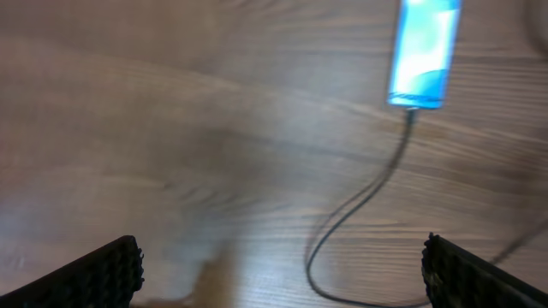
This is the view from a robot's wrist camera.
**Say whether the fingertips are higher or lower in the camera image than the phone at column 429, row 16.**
Lower

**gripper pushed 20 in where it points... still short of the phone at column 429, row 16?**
No

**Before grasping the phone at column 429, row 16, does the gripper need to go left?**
No

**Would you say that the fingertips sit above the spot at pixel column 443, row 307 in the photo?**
Yes

